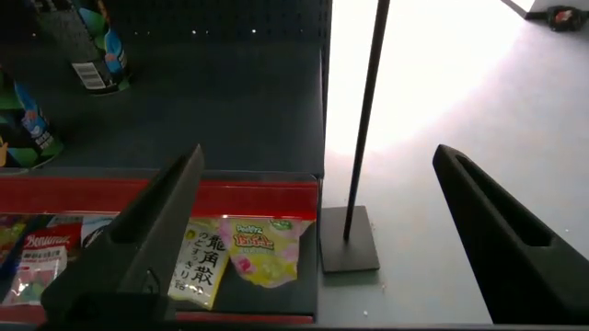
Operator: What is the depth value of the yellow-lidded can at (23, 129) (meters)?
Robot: 0.277
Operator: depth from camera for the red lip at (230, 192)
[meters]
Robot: 0.279
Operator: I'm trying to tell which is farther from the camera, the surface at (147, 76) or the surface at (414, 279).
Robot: surface at (414, 279)
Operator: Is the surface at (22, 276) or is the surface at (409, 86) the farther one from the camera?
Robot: surface at (409, 86)
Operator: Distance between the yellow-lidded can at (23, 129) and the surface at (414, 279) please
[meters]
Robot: 1.171
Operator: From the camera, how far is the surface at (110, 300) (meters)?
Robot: 0.063
